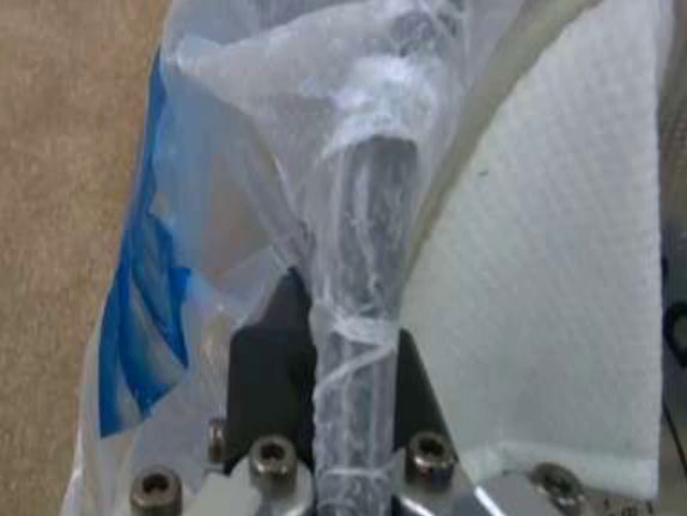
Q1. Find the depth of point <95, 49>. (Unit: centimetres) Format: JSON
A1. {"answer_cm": 55.6}

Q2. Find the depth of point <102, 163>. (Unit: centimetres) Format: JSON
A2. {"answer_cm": 48.5}

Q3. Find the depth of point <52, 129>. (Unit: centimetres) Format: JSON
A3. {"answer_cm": 48.4}

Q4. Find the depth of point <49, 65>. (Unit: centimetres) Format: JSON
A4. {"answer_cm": 52.3}

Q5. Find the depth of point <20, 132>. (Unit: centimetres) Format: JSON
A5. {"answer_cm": 47.1}

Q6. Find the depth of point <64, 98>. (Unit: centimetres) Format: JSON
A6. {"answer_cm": 50.8}

